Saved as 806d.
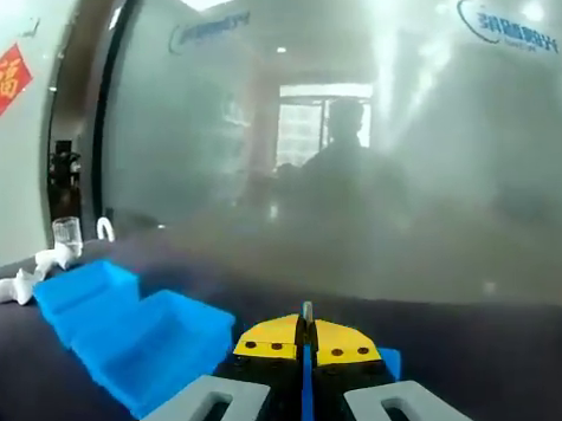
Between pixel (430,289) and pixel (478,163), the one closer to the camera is pixel (478,163).
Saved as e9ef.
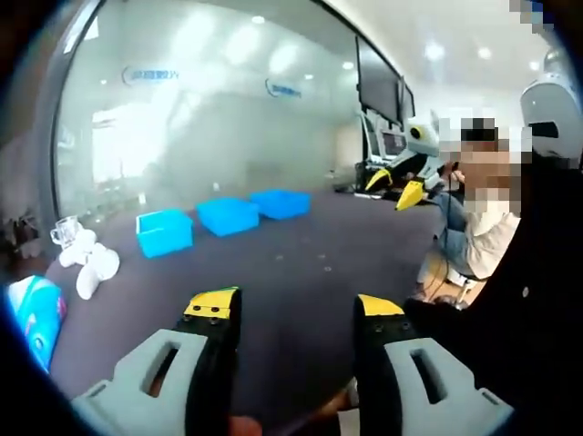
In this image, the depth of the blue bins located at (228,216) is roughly 39.4 cm.
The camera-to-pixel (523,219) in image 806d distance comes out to 27.6 cm.
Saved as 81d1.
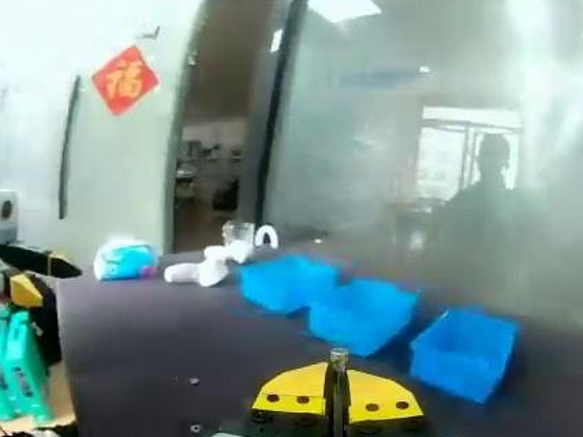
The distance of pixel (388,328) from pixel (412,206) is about 36.7 cm.
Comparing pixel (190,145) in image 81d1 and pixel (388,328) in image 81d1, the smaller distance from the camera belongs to pixel (388,328) in image 81d1.
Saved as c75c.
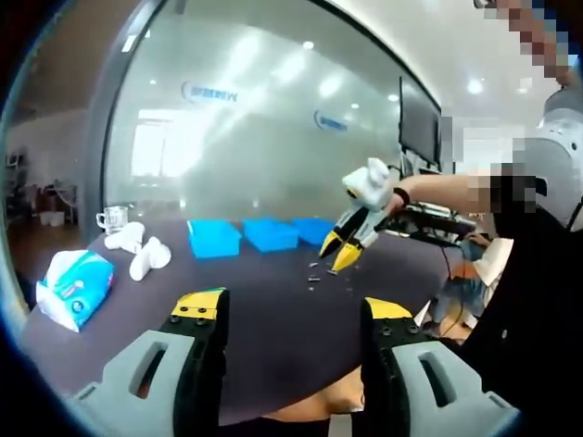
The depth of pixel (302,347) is 19.1 cm.
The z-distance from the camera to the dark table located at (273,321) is 23.6 cm.
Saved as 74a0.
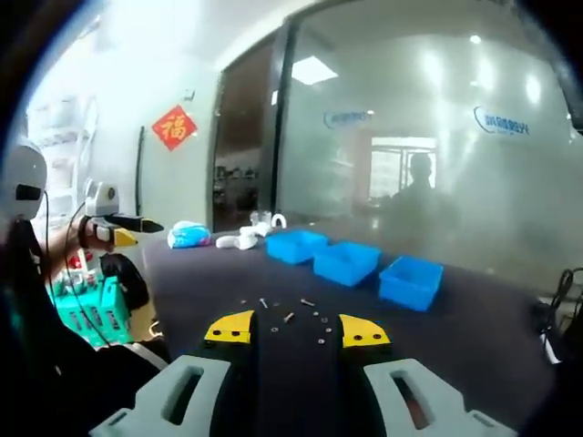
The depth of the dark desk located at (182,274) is 37.3 cm.
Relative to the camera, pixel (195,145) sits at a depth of 144.4 cm.
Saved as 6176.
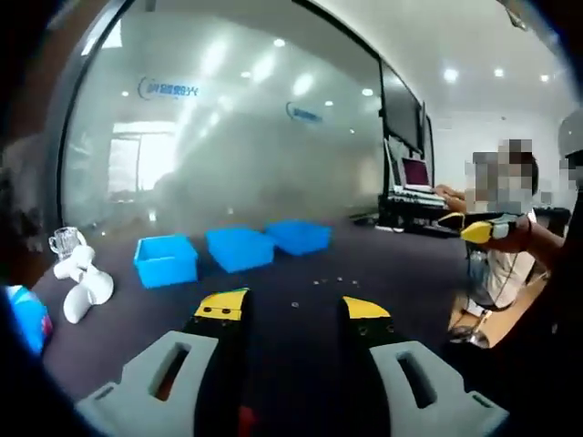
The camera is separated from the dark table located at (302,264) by 40.4 cm.
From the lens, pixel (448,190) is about 98.7 cm away.
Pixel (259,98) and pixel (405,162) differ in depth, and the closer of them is pixel (259,98).
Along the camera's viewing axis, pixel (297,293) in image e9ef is 22.2 cm out.
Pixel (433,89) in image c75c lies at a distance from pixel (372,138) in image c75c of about 173.4 cm.
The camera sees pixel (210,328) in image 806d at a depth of 25.8 cm.
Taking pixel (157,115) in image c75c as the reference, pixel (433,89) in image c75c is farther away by 106.3 cm.
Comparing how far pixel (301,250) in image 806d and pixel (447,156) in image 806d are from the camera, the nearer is pixel (447,156) in image 806d.
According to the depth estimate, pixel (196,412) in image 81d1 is 23.4 cm from the camera.
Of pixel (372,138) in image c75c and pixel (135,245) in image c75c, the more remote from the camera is pixel (372,138) in image c75c.
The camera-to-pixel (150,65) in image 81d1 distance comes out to 142.1 cm.
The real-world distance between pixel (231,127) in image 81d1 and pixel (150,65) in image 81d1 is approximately 76.1 cm.
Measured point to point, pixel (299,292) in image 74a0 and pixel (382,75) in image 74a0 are 83.5 cm apart.
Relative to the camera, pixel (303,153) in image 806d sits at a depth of 40.6 cm.
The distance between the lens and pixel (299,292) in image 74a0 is 36.1 cm.
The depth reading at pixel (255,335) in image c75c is 20.6 cm.
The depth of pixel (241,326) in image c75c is 21.7 cm.
